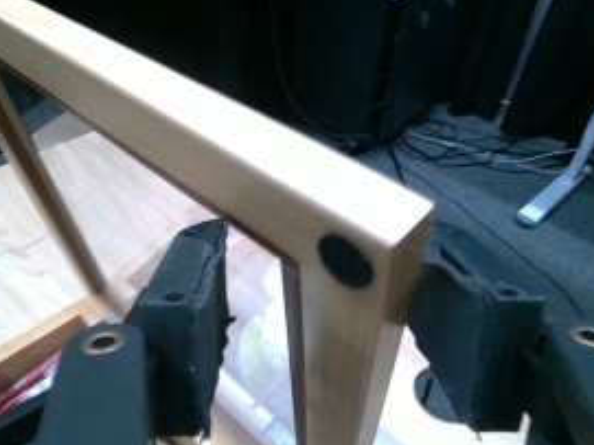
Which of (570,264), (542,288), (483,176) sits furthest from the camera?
(483,176)

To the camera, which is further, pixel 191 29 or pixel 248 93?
pixel 248 93

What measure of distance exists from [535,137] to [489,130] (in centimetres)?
18.2

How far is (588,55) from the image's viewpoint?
176.2 centimetres

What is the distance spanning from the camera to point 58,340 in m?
0.322

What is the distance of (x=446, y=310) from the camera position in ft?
0.266

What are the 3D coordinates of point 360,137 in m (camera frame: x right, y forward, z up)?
(0.230, 1.745, 0.311)

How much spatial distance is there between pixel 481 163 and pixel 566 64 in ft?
1.535

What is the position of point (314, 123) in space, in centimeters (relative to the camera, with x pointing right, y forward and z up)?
(6.2, 172.2, 35.6)

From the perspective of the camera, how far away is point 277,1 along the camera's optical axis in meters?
1.463

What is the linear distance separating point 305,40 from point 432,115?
849 millimetres

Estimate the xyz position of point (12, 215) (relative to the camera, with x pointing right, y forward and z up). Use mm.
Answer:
(-310, 505, 7)

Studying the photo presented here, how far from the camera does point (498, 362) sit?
7.3cm

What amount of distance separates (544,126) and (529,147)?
10.9 cm

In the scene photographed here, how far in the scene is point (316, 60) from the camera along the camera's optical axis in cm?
157.9

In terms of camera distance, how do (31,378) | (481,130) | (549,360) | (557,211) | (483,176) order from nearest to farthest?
(549,360)
(31,378)
(557,211)
(483,176)
(481,130)

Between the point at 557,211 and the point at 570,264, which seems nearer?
the point at 570,264

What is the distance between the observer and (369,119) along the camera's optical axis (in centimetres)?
171.9

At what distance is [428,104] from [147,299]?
6.949 ft

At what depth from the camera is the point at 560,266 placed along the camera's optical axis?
1470mm

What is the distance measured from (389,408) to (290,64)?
4.652 feet

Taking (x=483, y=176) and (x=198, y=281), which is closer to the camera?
(x=198, y=281)

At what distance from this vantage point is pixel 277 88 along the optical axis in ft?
5.466
